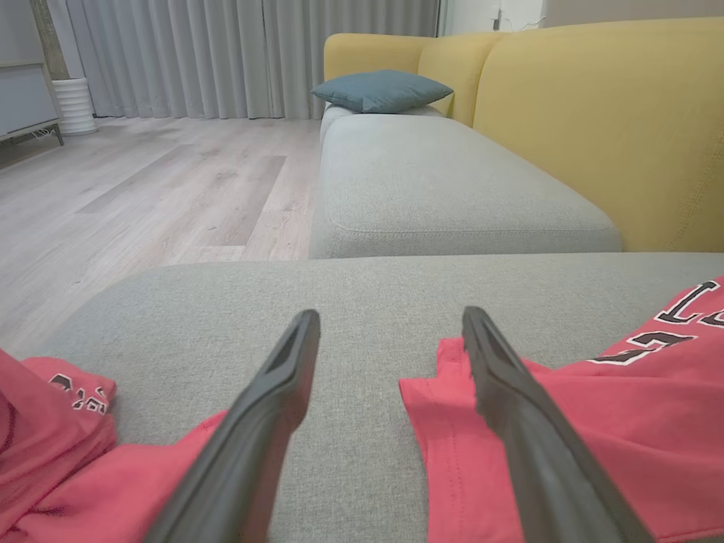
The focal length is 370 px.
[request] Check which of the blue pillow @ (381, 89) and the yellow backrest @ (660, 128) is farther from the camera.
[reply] As for the blue pillow @ (381, 89) and the yellow backrest @ (660, 128), the farther away is the blue pillow.
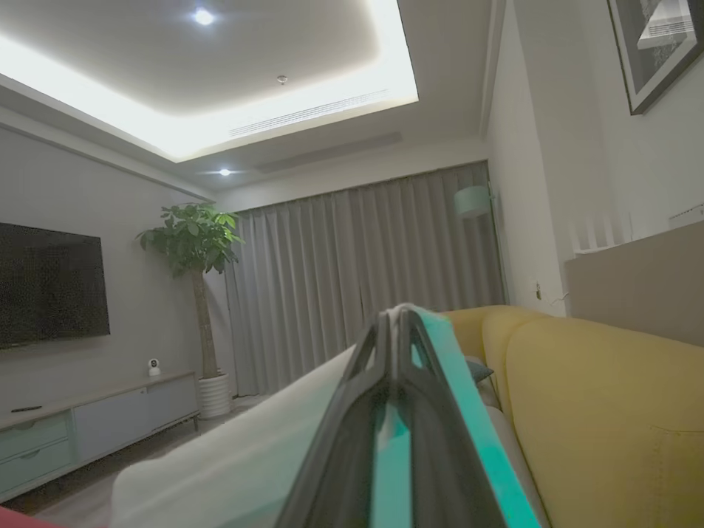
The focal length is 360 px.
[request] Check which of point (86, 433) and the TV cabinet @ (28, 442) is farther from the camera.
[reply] As for point (86, 433) and the TV cabinet @ (28, 442), the farther away is point (86, 433).
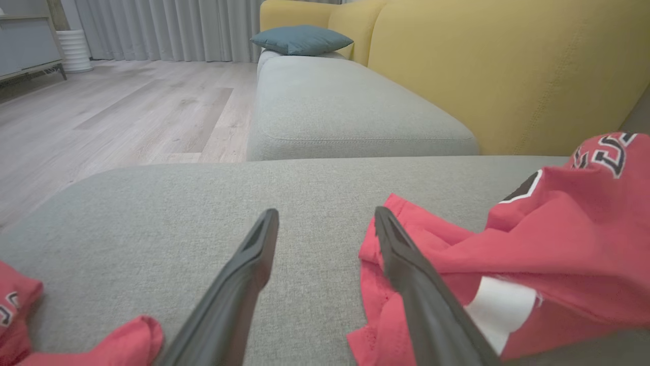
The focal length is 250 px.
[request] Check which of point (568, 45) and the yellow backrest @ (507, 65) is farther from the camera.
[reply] As for point (568, 45) and the yellow backrest @ (507, 65), the farther away is the yellow backrest @ (507, 65).
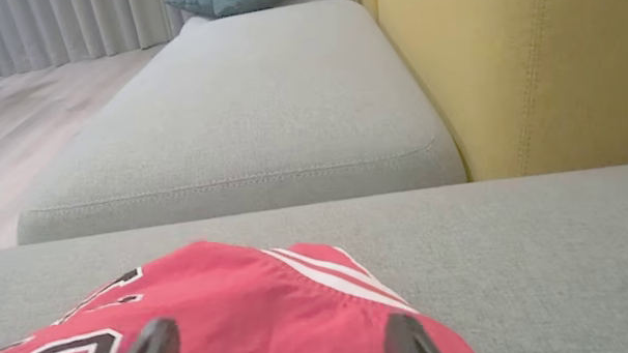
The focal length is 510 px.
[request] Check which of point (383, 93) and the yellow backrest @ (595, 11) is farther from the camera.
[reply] As for point (383, 93) and the yellow backrest @ (595, 11), the farther away is point (383, 93).
